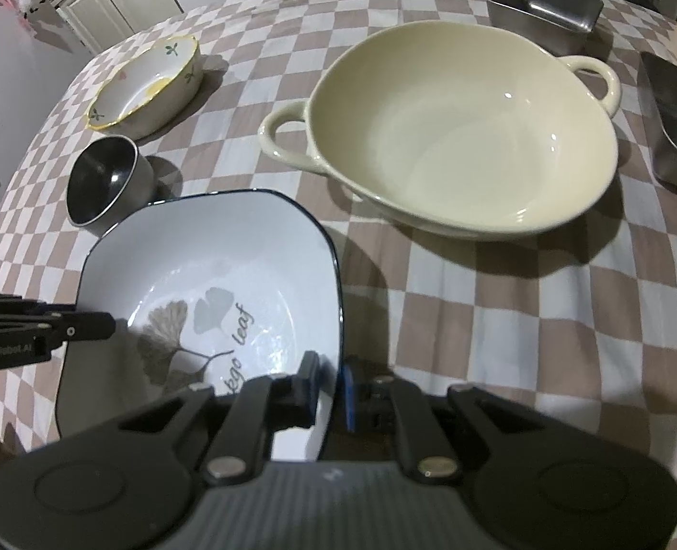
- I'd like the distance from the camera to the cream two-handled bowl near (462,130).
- 22.4 centimetres
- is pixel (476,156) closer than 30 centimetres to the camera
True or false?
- True
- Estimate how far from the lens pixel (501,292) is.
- 17.8 centimetres
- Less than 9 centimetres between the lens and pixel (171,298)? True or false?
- False
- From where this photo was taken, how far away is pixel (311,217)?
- 15.5 centimetres
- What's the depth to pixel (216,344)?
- 18.5 centimetres
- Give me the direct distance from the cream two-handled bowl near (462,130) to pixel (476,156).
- 2.6 centimetres
